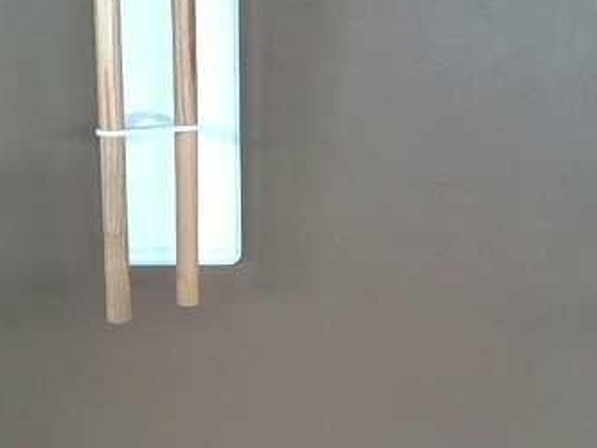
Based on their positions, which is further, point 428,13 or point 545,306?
point 545,306

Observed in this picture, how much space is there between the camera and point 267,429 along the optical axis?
0.600 m

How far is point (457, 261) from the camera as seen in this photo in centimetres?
57.5

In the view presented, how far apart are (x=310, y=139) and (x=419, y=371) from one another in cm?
21.9

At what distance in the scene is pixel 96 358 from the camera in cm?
57.8

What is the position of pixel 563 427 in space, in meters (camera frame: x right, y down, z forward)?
(0.233, 0.178, 0.613)

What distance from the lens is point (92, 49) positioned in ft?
1.717

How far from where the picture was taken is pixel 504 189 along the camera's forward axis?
22.18 inches

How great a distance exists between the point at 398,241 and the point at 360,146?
84mm

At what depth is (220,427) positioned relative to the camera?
598 millimetres

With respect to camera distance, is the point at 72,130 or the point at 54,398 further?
the point at 54,398

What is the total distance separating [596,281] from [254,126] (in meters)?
0.313

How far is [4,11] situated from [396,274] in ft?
1.199

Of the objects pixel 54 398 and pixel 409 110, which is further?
pixel 54 398

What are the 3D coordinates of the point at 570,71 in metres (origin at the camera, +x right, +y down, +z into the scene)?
(0.214, -0.120, 0.545)

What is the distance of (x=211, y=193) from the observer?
0.541 m

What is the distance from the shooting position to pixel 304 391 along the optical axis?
1.949ft

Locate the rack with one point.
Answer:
[168,116]
